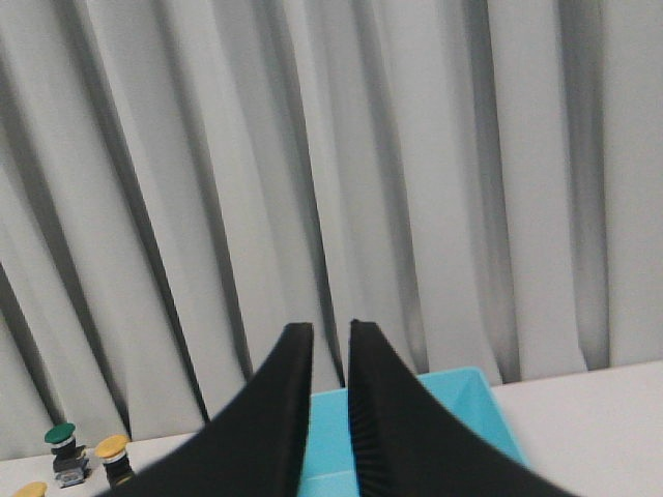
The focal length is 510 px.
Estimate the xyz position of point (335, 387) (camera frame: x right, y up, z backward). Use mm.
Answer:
(10, -220, -743)

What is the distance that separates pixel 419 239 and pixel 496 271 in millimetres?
123

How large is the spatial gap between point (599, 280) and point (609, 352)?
112 mm

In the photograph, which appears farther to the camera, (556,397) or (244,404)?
(556,397)

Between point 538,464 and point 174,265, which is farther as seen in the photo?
point 174,265

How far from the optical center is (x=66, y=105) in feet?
2.06

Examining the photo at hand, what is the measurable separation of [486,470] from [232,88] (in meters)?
0.59

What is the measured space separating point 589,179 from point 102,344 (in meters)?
0.71

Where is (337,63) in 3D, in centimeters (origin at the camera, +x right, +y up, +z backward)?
(1.1, 20.6, -61.1)

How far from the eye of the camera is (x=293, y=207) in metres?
0.66

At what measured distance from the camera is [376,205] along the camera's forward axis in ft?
2.18

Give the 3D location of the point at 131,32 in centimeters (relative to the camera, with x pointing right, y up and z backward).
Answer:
(-23.0, 23.7, -60.0)

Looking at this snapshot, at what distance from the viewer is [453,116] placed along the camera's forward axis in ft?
2.00

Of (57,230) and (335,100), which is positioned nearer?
(335,100)

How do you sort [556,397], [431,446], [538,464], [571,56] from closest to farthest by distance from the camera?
[431,446], [538,464], [571,56], [556,397]

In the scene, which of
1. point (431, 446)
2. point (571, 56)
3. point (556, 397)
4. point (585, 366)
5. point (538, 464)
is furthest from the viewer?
point (585, 366)

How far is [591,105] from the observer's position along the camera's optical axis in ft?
2.06

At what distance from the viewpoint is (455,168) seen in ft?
2.06

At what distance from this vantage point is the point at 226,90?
601 mm

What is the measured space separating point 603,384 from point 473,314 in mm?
188

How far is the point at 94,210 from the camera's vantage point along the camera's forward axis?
66.1 cm

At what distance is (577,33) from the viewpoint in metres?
0.61

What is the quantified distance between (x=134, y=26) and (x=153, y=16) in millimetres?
28
